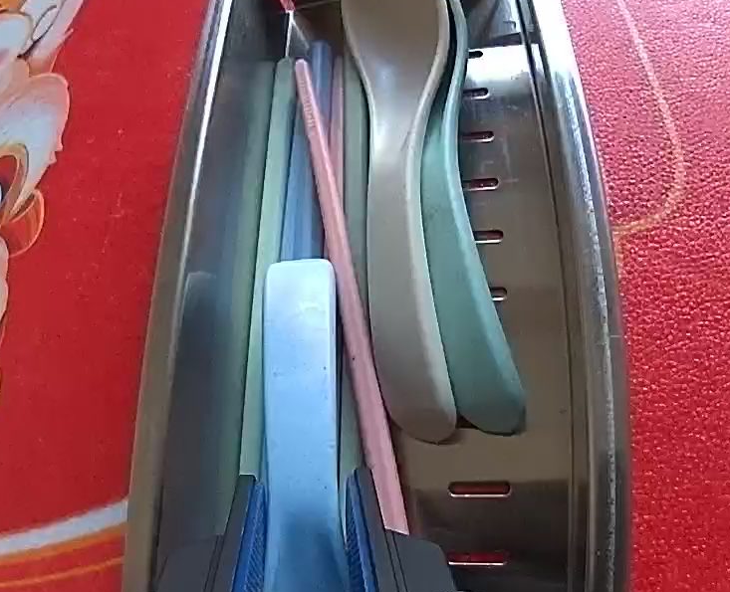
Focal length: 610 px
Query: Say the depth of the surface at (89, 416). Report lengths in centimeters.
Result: roughly 17.2 centimeters
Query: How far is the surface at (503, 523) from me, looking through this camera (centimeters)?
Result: roughly 13.0 centimeters
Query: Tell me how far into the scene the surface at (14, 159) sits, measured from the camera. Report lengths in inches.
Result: roughly 9.0 inches
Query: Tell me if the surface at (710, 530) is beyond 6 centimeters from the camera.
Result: yes
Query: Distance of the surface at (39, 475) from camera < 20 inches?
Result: yes
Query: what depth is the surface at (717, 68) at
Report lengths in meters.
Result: roughly 0.158 meters
